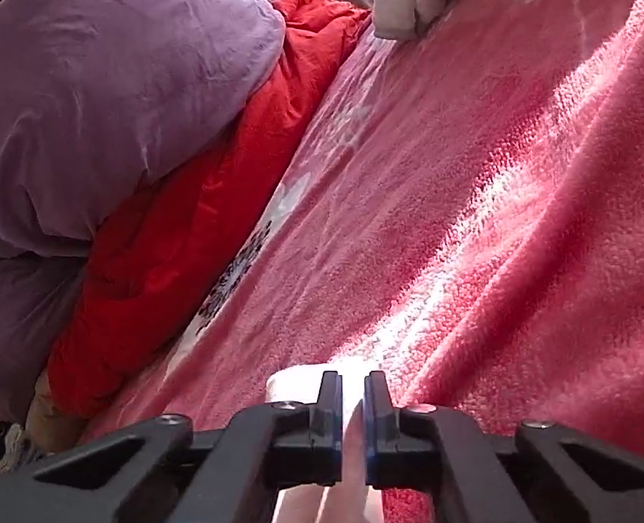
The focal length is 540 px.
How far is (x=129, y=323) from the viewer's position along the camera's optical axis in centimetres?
59.5

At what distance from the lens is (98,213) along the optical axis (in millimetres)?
595

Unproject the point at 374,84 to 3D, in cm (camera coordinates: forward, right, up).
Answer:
(48.2, 4.8, 16.4)

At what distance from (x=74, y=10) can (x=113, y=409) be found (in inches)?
19.37

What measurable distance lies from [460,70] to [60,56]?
446mm

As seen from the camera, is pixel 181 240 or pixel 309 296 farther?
pixel 181 240

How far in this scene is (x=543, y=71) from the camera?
0.722ft

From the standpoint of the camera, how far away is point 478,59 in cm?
30.0

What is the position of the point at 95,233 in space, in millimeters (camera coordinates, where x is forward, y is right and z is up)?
(630, -280, 34)

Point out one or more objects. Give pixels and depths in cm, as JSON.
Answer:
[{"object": "red quilt", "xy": [198, 230], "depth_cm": 58.4}]

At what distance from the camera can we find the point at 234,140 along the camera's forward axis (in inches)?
24.49

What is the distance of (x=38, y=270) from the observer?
805 millimetres

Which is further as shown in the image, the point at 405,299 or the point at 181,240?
the point at 181,240

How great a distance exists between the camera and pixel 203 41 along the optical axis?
609 mm

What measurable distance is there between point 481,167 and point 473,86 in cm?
8.6

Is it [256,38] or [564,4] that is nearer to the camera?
[564,4]

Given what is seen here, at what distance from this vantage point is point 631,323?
0.12 meters

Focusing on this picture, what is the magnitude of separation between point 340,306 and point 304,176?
0.29m
